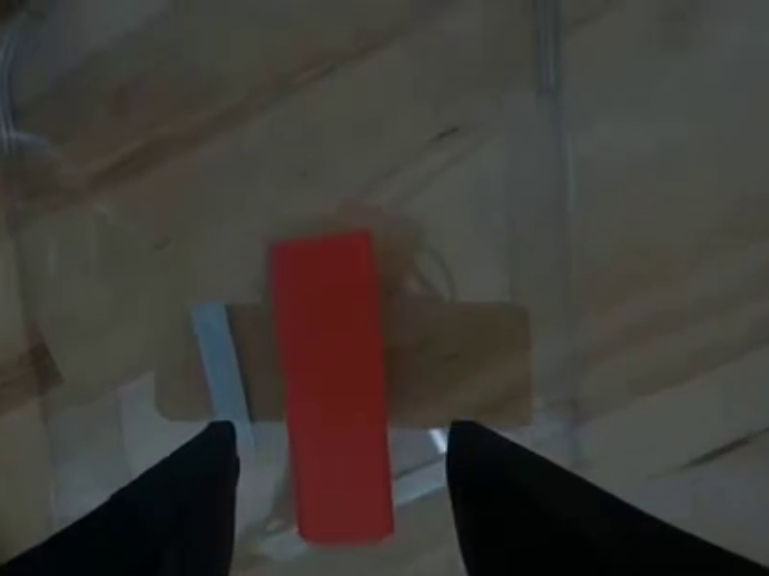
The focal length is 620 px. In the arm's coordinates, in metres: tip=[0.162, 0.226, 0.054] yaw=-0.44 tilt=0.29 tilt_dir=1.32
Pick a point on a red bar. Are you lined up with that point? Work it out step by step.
Red bar: at (332, 409)
Spot straight below the gripper: (347, 412)
Gap right in the image ~ -0.005 m
Gap up in the image ~ 0.001 m
Image right, in the arm's axes = (cos(yaw), sin(yaw)) = (cos(-0.44), sin(-0.44)) = (0.905, -0.426)
Image up, in the arm's axes = (-sin(yaw), cos(yaw)) = (0.426, 0.905)
Move = gap right * image right + gap up * image up = -0.005 * (0.905, -0.426) + 0.001 * (0.426, 0.905) = (-0.004, 0.003) m
Goal = tip + move = (0.162, 0.226) + (-0.004, 0.003) = (0.158, 0.229) m
Distance to move = sqrt((-0.004)**2 + 0.003**2) = 0.005 m
Lined up (within 0.02 m)? 0.005 < 0.02, so yes
